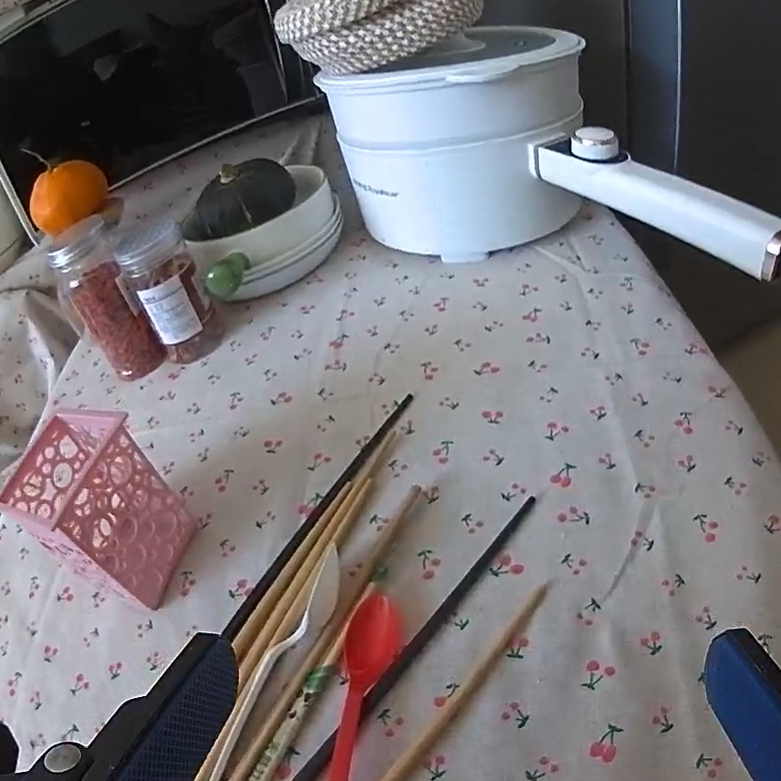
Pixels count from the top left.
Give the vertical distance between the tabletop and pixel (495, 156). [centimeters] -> 10.5 cm
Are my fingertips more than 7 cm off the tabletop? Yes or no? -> yes
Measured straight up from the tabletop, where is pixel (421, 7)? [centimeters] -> 23.2 cm
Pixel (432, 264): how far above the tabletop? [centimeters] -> 0.0 cm
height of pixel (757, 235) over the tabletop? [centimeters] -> 9.9 cm
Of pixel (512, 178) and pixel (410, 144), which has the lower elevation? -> pixel (512, 178)
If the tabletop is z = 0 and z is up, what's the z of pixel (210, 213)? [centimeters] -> 9.7 cm
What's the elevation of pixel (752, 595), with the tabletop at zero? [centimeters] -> 0.0 cm
